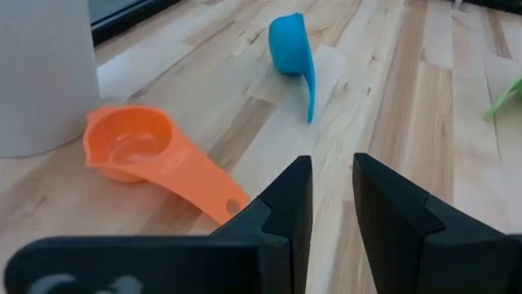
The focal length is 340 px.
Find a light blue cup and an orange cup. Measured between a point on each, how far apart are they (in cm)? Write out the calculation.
Light blue cup: pixel (287, 32), depth ≈ 34.9 cm
Orange cup: pixel (139, 149), depth ≈ 26.4 cm
Difference across the image ≈ 15.9 cm
Depth difference = 34.9 - 26.4 = 8.5 cm
Straight-line distance = √(difference across the image² + depth difference²) = √(15.9² + 8.5²) = 18.0 cm
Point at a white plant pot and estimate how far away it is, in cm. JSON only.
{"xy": [31, 72], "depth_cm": 22.3}
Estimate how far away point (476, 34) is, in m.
0.547
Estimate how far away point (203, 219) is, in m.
0.236
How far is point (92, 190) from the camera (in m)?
0.243
